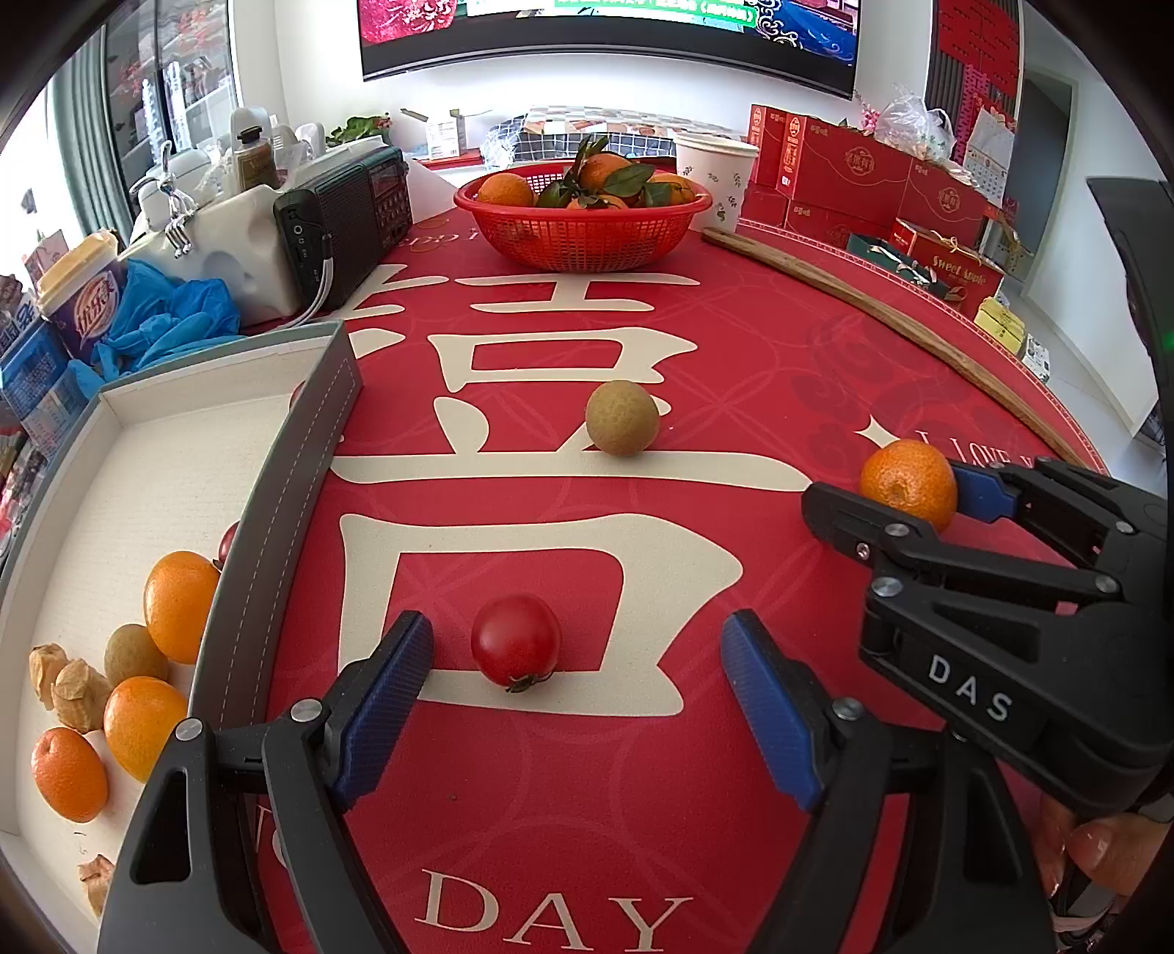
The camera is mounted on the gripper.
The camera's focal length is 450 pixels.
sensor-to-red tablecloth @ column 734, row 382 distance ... 192 mm
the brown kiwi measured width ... 26 mm
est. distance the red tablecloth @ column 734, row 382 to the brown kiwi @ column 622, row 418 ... 76 mm
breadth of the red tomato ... 23 mm
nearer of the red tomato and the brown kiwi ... the red tomato
